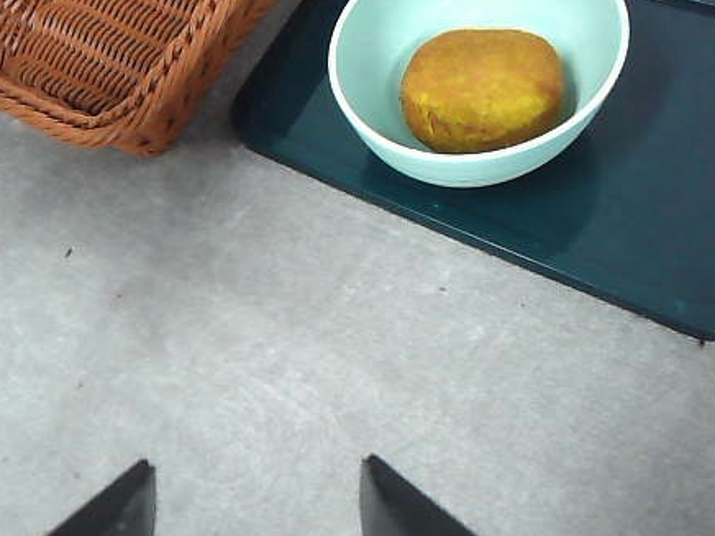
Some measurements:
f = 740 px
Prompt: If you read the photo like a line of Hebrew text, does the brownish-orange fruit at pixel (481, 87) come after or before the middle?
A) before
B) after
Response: A) before

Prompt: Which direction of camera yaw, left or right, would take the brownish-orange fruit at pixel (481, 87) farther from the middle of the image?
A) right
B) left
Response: B) left

